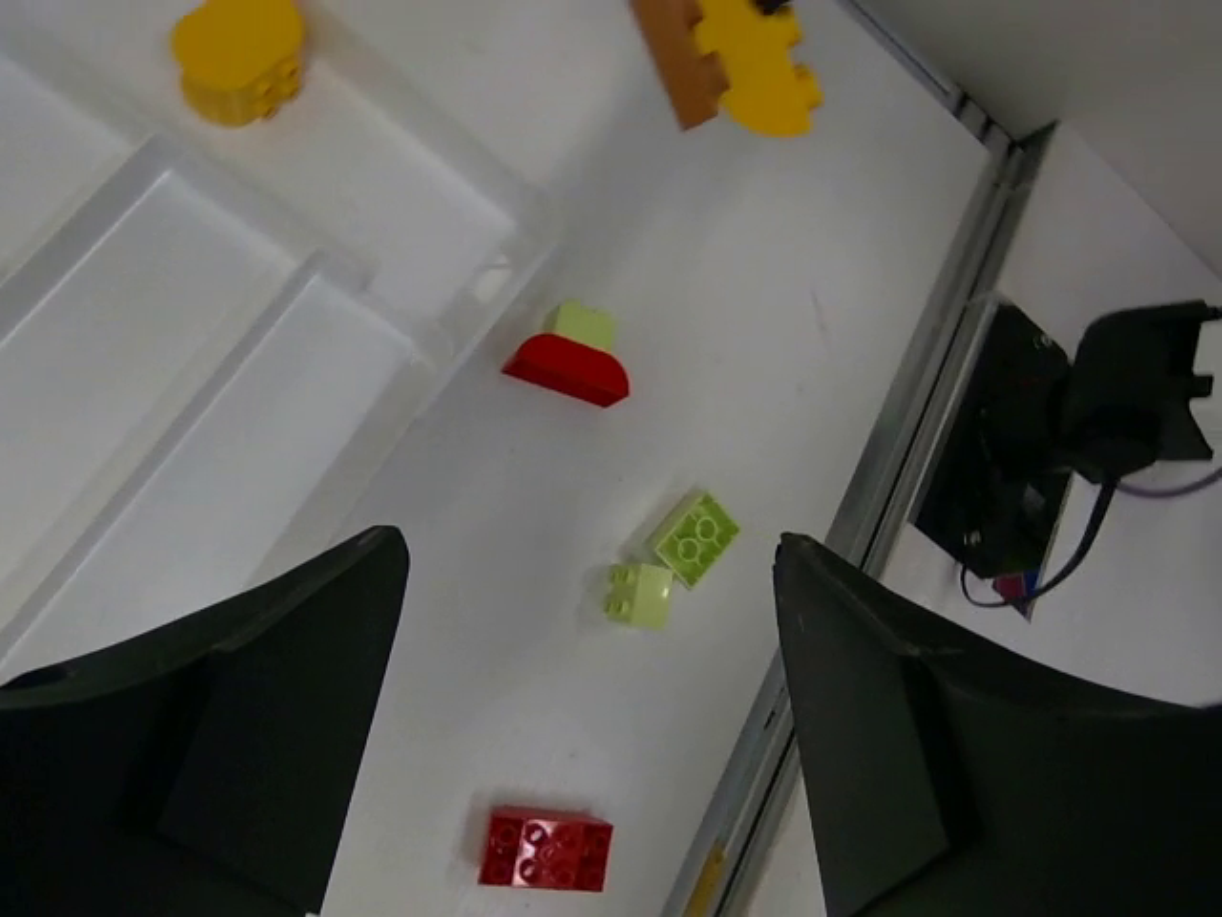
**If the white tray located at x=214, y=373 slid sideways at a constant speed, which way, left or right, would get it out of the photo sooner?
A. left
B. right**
A

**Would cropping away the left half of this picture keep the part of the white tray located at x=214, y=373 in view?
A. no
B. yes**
A

